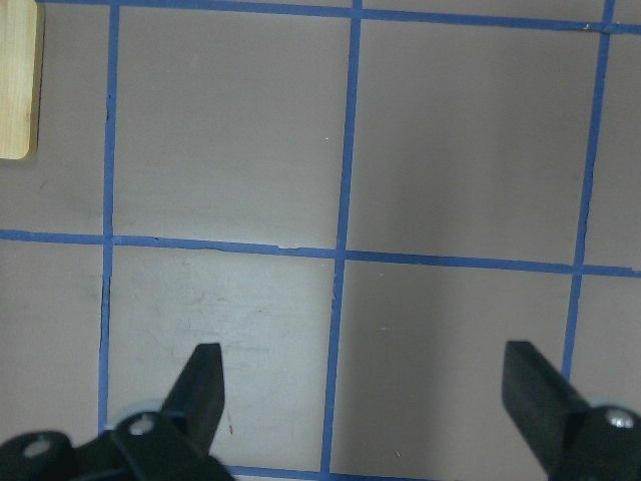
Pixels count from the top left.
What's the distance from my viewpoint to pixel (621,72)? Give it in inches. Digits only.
17.8

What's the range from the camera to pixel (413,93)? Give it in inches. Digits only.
18.1

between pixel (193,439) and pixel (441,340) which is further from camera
pixel (441,340)

